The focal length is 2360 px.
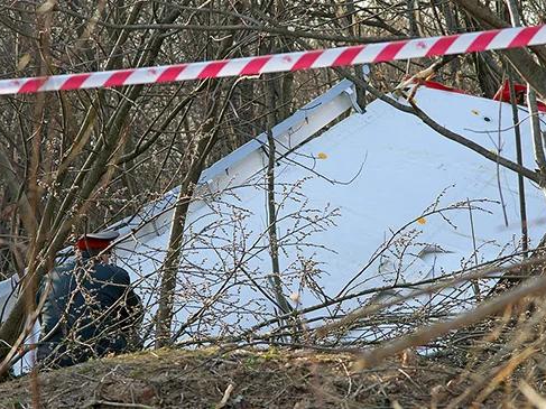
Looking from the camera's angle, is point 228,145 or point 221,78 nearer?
point 221,78

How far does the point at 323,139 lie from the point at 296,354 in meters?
11.0

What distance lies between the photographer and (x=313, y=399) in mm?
7868

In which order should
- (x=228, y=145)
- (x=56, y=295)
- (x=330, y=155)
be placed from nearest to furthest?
1. (x=56, y=295)
2. (x=330, y=155)
3. (x=228, y=145)

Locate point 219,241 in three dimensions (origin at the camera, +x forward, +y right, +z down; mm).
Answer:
(17655, -403, 277)

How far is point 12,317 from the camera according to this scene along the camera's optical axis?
13.5 meters

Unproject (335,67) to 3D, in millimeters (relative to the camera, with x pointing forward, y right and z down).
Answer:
(10446, 278, -606)

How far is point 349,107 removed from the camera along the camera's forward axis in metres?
20.3

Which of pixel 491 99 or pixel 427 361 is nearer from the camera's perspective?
pixel 427 361

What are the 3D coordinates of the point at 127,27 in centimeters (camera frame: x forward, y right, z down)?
(891, -55, -67)

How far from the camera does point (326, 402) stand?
7.90m

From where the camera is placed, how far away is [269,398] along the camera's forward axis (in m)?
7.99

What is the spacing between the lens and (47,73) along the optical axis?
826cm

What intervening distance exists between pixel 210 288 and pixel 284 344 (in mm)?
3722

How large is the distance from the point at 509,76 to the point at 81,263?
86.8 inches

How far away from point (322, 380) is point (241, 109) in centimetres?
985

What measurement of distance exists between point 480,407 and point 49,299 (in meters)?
5.37

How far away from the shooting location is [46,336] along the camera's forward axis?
415 inches

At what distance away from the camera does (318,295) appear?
1256cm

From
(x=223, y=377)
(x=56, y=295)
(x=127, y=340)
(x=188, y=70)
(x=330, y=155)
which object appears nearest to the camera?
(x=223, y=377)

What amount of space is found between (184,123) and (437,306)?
660 centimetres

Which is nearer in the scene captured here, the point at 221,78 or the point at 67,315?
the point at 67,315

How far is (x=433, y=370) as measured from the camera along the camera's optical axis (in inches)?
333
